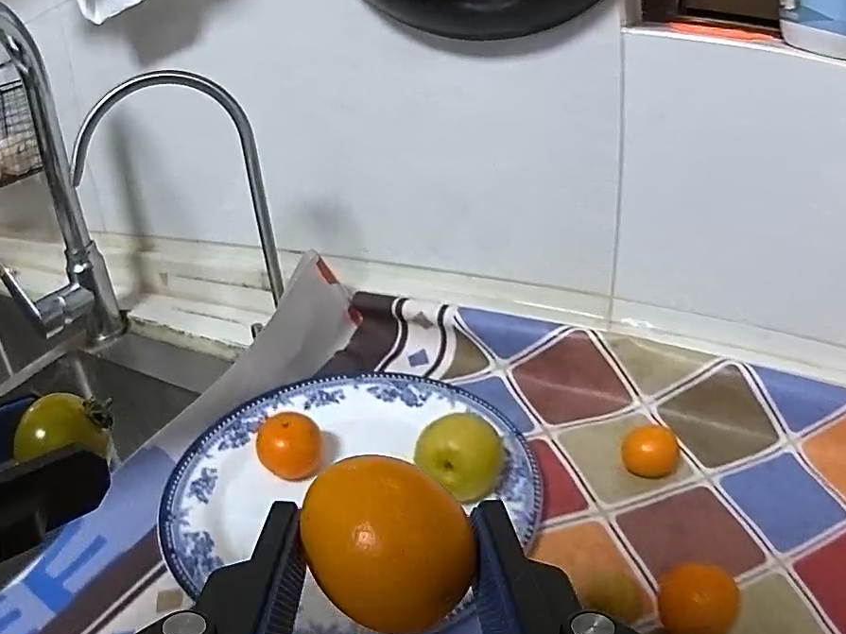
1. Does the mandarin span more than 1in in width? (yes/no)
Yes.
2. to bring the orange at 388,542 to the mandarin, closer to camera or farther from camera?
farther
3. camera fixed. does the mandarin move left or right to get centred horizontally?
right
